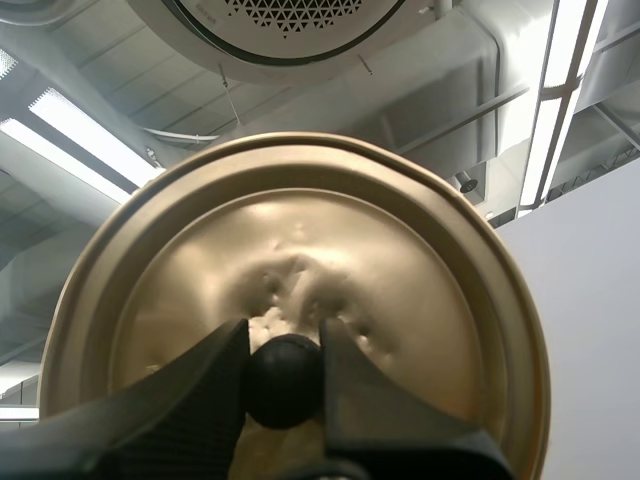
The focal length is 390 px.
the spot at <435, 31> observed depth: 1508 mm
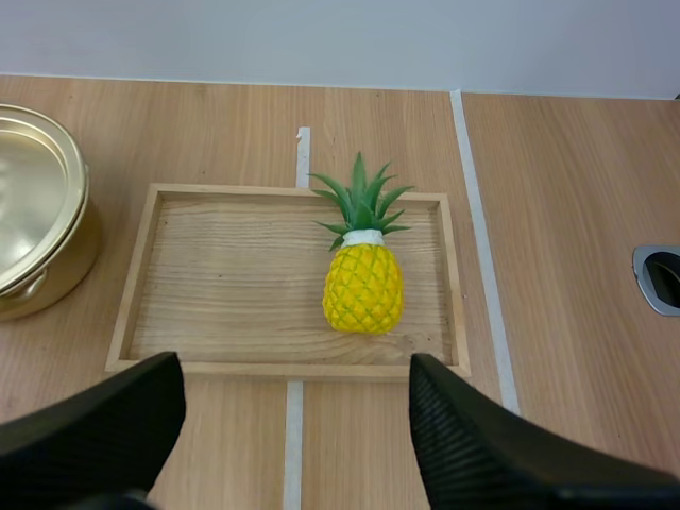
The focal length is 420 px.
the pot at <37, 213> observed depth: 287 mm
